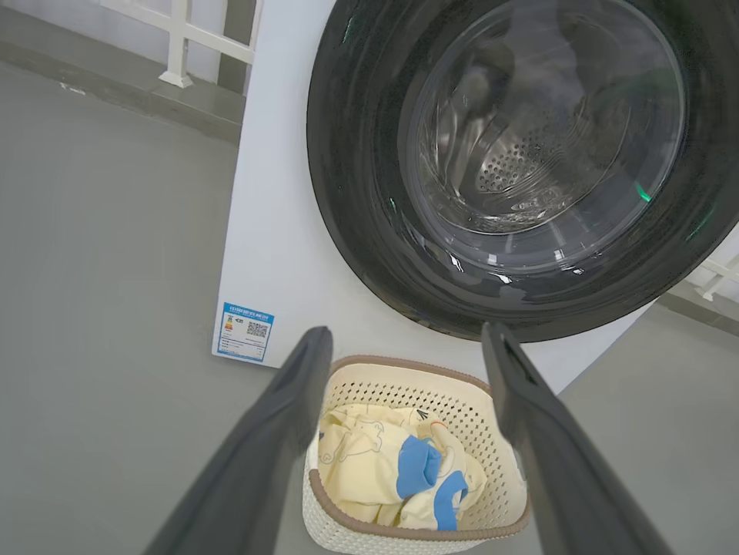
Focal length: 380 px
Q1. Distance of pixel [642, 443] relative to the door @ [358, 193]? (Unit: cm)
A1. Roughly 85 centimetres

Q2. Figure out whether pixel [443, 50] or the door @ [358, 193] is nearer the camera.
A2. Pixel [443, 50]

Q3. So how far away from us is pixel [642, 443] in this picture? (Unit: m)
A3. Roughly 0.77 metres

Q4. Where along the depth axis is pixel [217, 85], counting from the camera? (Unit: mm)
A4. Roughly 1160 millimetres

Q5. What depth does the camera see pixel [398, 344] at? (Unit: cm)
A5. Roughly 56 centimetres

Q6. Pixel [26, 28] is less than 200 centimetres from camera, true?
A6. Yep

